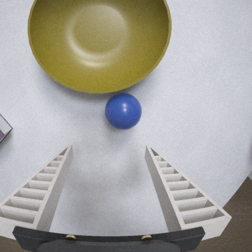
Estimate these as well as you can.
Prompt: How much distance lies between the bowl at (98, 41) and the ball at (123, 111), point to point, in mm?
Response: Just about 89 mm.

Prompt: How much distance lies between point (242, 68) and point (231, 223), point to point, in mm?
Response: Just about 1991 mm.

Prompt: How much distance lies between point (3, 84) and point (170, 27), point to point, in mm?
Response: Just about 220 mm.

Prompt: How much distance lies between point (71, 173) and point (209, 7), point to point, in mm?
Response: Just about 317 mm.

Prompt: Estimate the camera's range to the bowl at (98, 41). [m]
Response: 0.181 m.

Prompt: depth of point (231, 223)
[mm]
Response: Roughly 1459 mm from the viewpoint.

